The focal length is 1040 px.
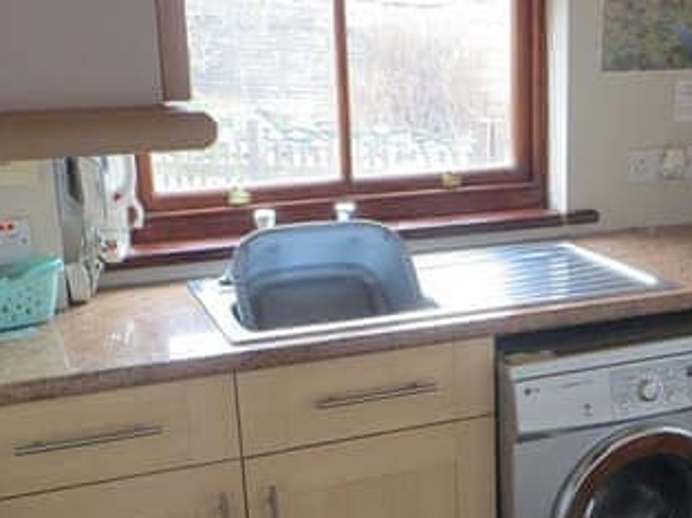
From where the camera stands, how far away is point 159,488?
191 cm

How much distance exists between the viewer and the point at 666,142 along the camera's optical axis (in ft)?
9.05

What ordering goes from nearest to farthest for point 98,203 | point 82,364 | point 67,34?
1. point 67,34
2. point 82,364
3. point 98,203

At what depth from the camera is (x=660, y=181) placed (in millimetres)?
2773

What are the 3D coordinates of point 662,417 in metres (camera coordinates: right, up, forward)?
(0.65, -0.33, 2.08)

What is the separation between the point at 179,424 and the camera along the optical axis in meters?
1.90

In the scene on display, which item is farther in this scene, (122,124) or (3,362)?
(3,362)

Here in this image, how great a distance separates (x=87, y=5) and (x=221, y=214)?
6.42 feet

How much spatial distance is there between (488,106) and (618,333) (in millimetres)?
847

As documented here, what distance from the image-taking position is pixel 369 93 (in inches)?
104

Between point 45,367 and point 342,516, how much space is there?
61cm

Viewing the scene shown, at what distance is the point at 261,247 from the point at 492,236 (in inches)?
25.6

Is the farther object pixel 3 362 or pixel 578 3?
pixel 578 3

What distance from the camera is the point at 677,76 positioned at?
2.72 metres

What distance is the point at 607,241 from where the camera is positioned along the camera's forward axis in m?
2.67

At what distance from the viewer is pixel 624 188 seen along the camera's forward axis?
2.75m

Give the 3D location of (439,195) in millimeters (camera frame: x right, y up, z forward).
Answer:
(246, 166, 2720)

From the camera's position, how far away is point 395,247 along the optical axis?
238cm

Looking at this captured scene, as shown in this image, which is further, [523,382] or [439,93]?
[439,93]

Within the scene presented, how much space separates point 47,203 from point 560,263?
1.15 meters

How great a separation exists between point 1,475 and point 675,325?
53.3 inches

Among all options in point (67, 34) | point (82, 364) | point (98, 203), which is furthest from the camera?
point (98, 203)

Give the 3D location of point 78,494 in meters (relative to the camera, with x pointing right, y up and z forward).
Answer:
(-0.46, -0.41, 1.87)
